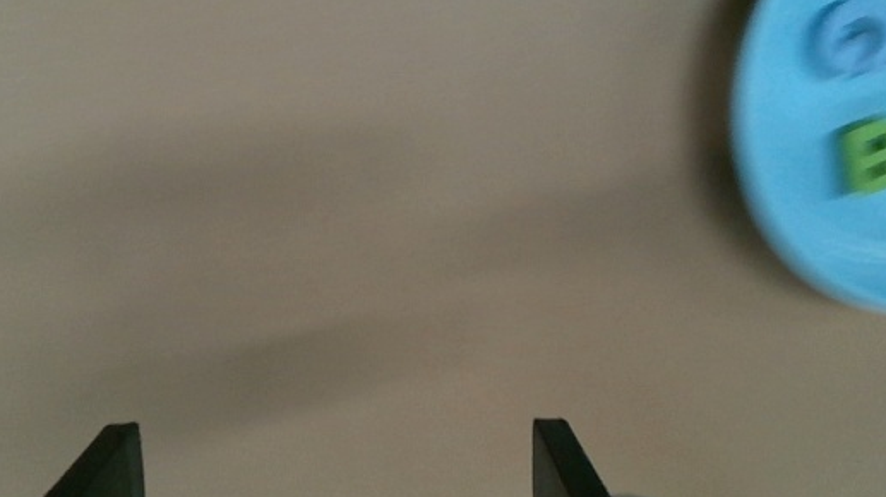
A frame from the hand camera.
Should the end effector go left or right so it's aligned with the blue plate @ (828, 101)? right
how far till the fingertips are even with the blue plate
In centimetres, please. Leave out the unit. 11.8
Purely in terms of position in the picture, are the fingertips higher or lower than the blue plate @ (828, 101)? lower
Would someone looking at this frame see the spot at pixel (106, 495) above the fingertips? no
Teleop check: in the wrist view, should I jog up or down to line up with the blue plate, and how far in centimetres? 8.4 up
